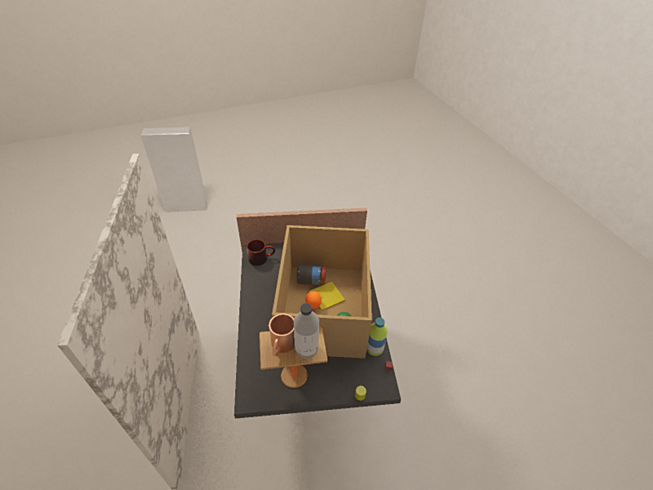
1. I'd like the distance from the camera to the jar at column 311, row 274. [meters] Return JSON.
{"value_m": 1.58}
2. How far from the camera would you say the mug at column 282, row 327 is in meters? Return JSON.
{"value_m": 1.25}
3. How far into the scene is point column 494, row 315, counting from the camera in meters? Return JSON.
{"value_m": 2.34}
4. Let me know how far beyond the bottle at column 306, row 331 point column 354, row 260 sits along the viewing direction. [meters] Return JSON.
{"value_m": 0.54}
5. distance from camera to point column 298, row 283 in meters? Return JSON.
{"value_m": 1.60}
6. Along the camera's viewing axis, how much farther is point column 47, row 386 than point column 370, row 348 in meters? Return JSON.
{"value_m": 0.58}
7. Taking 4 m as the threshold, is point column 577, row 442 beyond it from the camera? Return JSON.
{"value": false}
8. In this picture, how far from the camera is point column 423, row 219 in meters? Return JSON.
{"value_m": 2.90}
